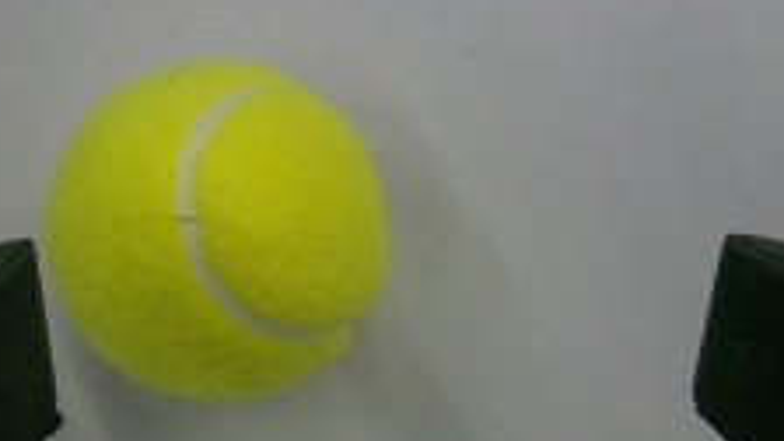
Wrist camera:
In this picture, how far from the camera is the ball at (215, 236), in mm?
125 mm
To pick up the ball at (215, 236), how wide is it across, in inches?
2.4 in
